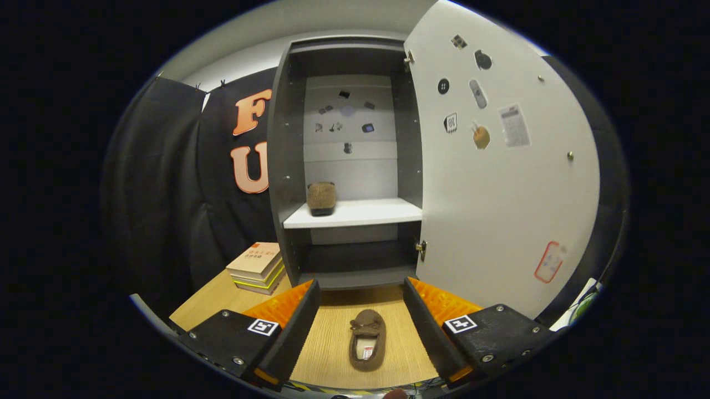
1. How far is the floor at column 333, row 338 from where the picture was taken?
around 33.0cm
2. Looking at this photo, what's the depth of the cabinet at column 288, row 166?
around 44.8cm
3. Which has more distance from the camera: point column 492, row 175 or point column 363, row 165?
point column 363, row 165
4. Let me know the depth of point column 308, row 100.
around 56.9cm
